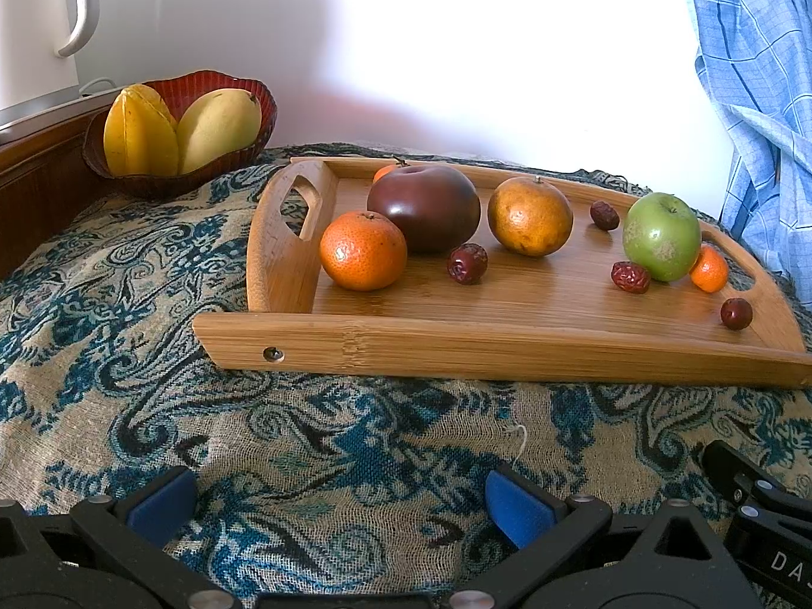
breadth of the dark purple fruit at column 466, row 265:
0.8 inches.
